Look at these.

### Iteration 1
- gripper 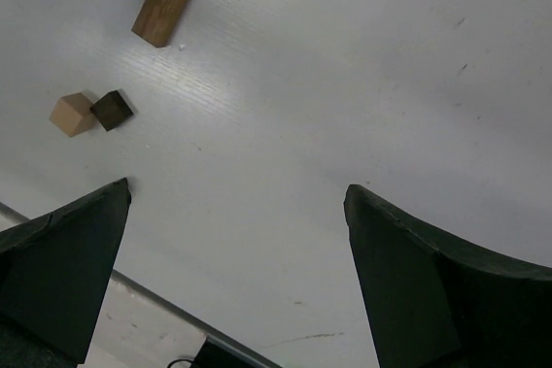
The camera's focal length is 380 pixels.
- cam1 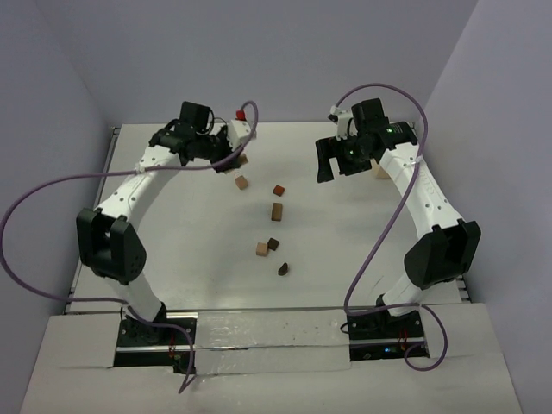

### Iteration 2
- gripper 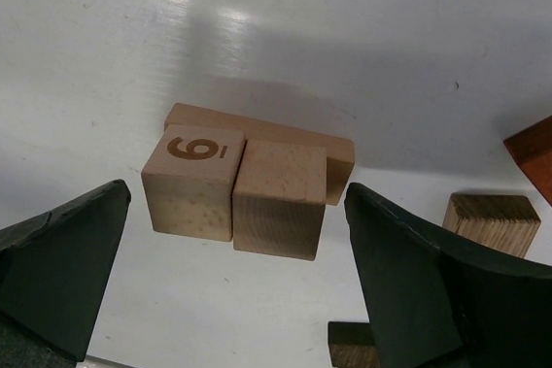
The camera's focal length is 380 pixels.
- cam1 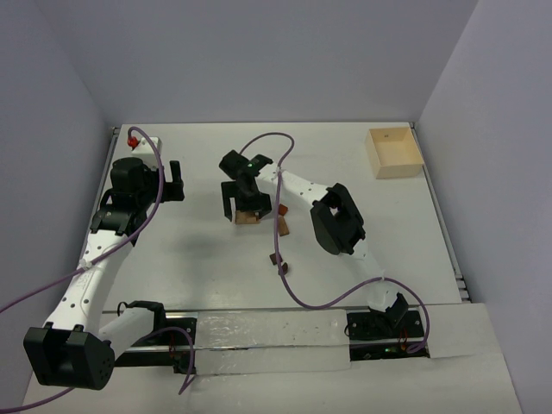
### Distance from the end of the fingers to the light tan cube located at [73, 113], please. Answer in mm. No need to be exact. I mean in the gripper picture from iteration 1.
About 282 millimetres from the light tan cube located at [73, 113].

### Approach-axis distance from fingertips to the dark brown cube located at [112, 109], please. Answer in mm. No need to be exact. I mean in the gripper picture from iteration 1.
Roughly 184 millimetres.

